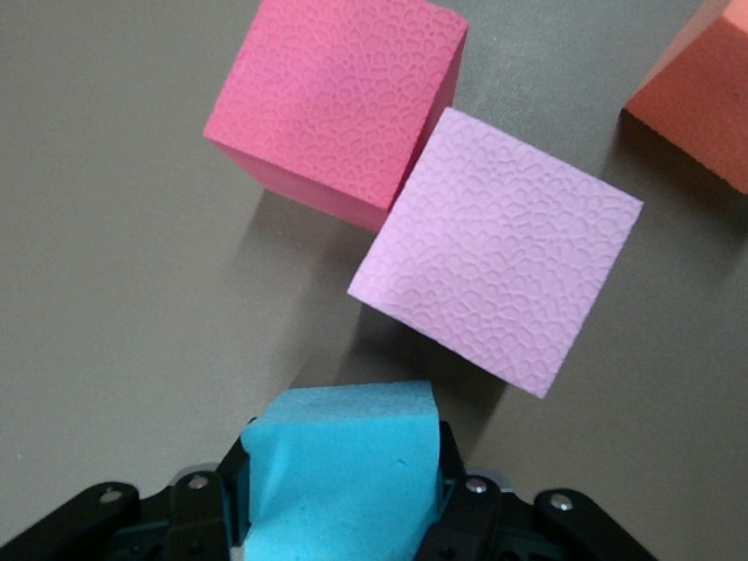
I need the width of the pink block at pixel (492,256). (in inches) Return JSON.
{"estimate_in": 2}
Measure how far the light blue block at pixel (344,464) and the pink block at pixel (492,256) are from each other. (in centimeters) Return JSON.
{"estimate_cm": 7}
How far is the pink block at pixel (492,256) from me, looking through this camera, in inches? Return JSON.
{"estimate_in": 5}
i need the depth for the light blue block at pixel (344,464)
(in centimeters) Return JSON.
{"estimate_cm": 12}
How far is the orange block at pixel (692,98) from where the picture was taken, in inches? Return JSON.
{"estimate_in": 6}
